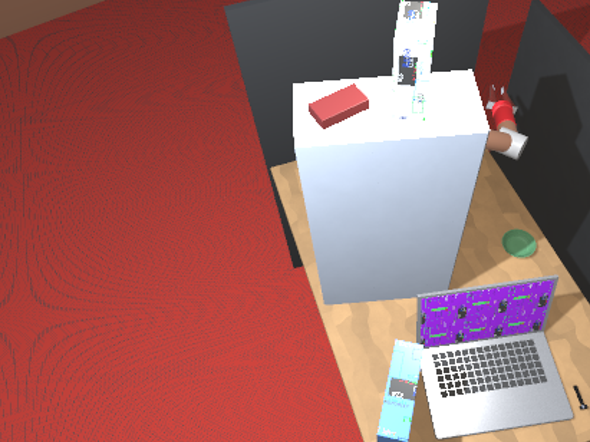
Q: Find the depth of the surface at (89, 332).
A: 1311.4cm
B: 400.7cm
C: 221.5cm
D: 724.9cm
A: C
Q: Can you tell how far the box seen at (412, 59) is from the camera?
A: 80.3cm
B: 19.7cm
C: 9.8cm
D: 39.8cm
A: A
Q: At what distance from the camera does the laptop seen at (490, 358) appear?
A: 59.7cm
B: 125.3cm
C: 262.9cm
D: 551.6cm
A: B
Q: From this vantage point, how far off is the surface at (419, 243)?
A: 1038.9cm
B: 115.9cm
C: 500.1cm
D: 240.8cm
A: B
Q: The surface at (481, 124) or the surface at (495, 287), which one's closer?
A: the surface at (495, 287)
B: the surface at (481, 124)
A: B
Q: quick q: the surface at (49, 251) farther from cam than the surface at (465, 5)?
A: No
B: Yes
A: B
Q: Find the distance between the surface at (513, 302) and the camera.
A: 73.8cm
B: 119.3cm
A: B
